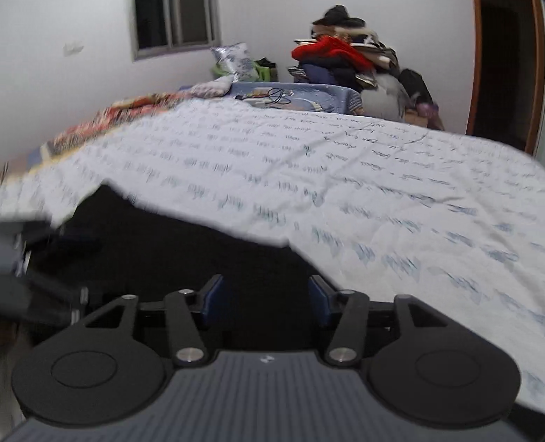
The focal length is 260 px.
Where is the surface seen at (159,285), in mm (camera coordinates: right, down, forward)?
(-86, 49, 181)

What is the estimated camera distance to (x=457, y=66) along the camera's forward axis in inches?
62.46

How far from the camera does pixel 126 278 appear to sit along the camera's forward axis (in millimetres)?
186

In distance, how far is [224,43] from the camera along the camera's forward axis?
2.670m

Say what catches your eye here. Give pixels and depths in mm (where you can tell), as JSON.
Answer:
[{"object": "thin black cable", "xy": [274, 95]}, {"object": "silvery patterned pillow", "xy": [236, 63], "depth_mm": 2384}, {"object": "pale blue patterned cloth", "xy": [302, 96], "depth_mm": 1154}, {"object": "dark barred window", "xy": [176, 21]}]

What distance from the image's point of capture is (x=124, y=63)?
6.542 feet

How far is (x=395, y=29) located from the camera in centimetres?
174.8

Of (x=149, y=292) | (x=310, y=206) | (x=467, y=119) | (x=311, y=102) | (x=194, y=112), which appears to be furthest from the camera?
(x=467, y=119)

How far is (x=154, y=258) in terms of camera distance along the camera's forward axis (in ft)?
0.670

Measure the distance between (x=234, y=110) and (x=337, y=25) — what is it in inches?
75.66

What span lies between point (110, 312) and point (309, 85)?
4.572 ft

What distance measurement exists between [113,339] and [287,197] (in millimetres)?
237

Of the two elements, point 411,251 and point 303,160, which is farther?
point 303,160

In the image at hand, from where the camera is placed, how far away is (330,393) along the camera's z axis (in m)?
0.043

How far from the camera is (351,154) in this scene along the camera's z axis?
0.377m

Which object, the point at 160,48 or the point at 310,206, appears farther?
the point at 160,48

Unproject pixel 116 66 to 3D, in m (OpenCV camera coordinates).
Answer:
(-1.580, -1.566, 1.946)

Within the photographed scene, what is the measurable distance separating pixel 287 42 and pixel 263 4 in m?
0.633
